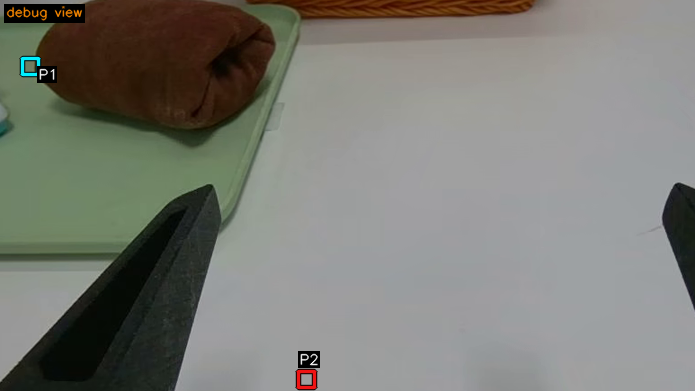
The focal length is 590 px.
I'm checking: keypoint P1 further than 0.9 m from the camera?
no
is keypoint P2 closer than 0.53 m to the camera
yes
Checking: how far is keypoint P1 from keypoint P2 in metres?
0.350 m
